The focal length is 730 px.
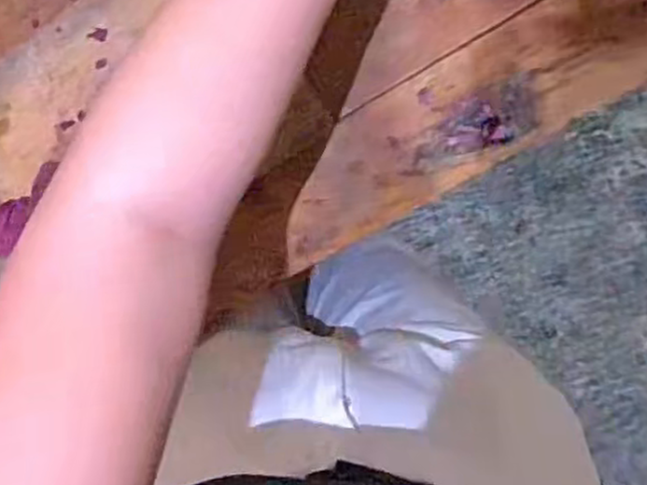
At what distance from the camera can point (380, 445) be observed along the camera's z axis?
0.429 meters

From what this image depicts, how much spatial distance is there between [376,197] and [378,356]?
0.114 meters

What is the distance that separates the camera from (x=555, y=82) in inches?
21.10

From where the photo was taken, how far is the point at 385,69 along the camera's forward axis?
0.527 m

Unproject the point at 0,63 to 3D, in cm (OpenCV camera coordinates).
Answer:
(-23.3, -13.0, 48.3)

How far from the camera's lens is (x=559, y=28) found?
1.719 feet

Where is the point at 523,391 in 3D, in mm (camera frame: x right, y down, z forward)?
(123, 92, 518)

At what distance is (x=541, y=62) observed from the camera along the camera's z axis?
1.736 ft

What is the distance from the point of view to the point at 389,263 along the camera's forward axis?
29.61 inches

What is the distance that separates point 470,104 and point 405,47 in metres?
0.061

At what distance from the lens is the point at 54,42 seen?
0.487m

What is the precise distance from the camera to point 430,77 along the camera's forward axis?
53.1 cm

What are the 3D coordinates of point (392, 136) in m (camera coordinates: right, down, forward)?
(0.047, -0.079, 0.539)

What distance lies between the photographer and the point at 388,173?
0.545m
